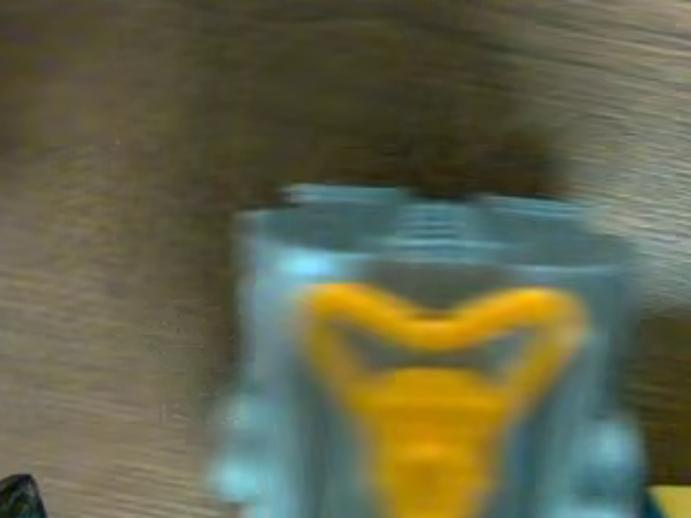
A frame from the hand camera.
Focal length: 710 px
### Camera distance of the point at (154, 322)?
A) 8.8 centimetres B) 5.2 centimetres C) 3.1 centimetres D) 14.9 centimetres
D)

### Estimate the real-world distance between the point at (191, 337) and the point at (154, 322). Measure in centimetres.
0.8 centimetres.

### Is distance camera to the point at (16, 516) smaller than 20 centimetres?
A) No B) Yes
B)

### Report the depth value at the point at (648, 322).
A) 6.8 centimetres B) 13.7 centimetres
B)

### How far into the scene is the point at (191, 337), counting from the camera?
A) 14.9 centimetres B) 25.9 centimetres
A)

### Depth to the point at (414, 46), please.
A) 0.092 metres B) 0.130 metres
B)

